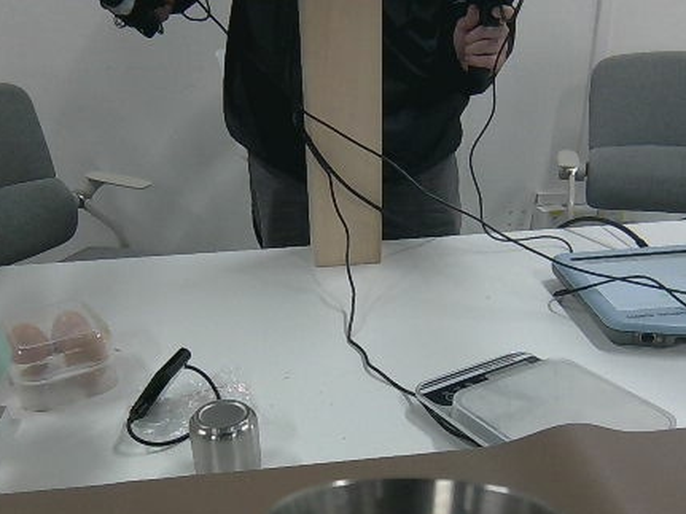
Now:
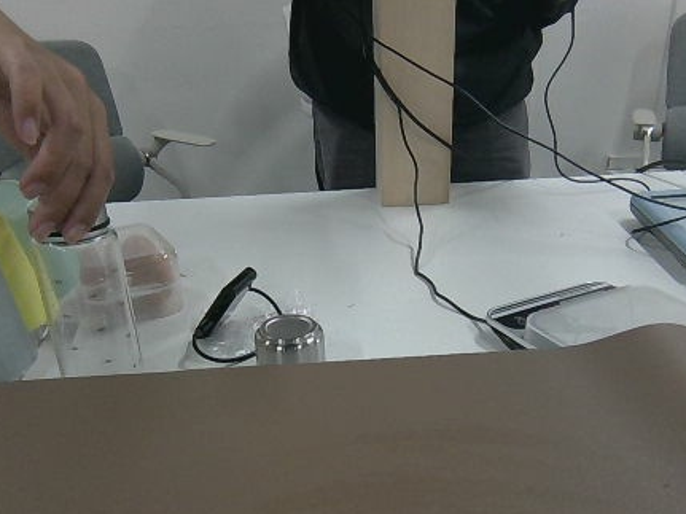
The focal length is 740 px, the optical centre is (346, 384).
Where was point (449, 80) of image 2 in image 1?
[377, 151]
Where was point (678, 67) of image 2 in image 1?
[599, 110]
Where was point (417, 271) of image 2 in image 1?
[350, 338]
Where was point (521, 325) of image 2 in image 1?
[448, 401]
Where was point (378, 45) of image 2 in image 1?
[307, 117]
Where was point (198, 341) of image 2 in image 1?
[133, 424]
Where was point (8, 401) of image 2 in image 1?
out of view
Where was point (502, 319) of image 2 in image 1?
[430, 394]
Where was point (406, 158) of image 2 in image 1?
[338, 221]
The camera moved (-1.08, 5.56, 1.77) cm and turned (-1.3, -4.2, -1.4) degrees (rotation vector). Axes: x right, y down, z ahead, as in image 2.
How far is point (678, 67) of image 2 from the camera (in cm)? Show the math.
In image 1: (599, 110)
Lens distortion: small
With the camera's turn undone = (599, 110) rotated by (1.3, 4.2, 1.4) degrees = (671, 90)
Shift in y = 90 - 67 = 23 px
Pixels from centre = 90 - 384 = -294 px
Depth = (focal length * move down - pixels from centre * move ahead) / shift = (740 * 5.56 - (-294) * 1.77) / 23 = (4114.4 - (-520.38)) / 23 = 4634.78 / 23 = 201.5 cm
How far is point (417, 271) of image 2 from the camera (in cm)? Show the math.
In image 1: (350, 338)
Lens distortion: small
With the camera's turn undone = (350, 338) rotated by (1.3, 4.2, 1.4) degrees = (406, 322)
Shift in y = 322 - 271 = 51 px
Pixels from centre = 322 - 384 = -62 px
Depth = (focal length * move down - pixels from centre * move ahead) / shift = (740 * 5.56 - (-62) * 1.77) / 51 = (4114.4 - (-109.74)) / 51 = 4224.14 / 51 = 82.8 cm
